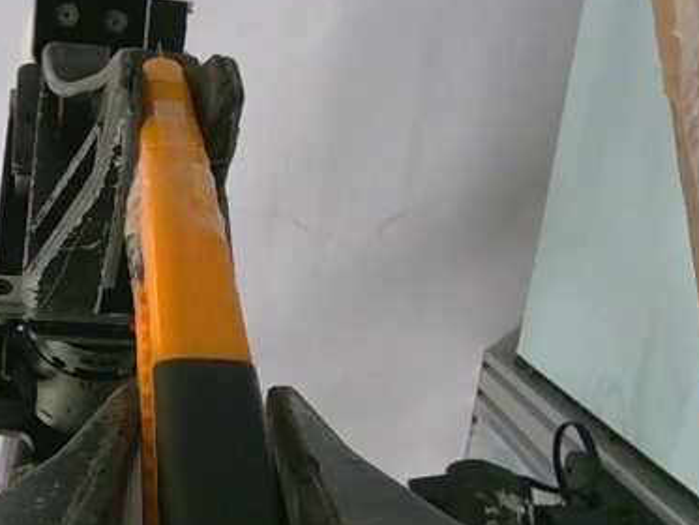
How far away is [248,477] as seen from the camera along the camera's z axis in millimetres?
103

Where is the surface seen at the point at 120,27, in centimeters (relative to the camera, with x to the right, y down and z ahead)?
(-8.5, -8.7, 29.4)

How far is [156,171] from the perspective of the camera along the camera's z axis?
0.151m

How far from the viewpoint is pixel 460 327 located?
2.725 ft

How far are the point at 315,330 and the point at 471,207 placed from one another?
0.190 metres

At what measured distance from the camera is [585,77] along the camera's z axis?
712 mm

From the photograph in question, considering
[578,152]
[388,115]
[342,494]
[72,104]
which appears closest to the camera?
[342,494]

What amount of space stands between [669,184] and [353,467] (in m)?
0.520

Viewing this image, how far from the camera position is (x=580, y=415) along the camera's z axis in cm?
65.0

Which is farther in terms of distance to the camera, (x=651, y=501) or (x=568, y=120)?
(x=568, y=120)

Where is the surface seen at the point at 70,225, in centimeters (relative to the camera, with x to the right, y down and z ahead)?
(-6.9, -0.9, 19.2)

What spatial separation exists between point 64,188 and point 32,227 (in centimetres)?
2.0

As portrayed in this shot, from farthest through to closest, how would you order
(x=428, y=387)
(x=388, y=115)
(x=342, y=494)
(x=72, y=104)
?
1. (x=428, y=387)
2. (x=388, y=115)
3. (x=72, y=104)
4. (x=342, y=494)

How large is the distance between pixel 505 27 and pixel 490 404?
1.156 ft

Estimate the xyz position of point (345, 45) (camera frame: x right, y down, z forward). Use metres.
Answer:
(-0.007, -0.195, 0.751)

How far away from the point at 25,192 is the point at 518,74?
2.018 feet

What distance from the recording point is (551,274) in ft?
2.387

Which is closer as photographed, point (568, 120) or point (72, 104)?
point (72, 104)

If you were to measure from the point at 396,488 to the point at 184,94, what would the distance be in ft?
0.336

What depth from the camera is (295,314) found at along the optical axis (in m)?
0.794

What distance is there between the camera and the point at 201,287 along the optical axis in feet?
0.423

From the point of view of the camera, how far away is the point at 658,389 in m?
0.557

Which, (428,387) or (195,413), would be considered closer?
(195,413)
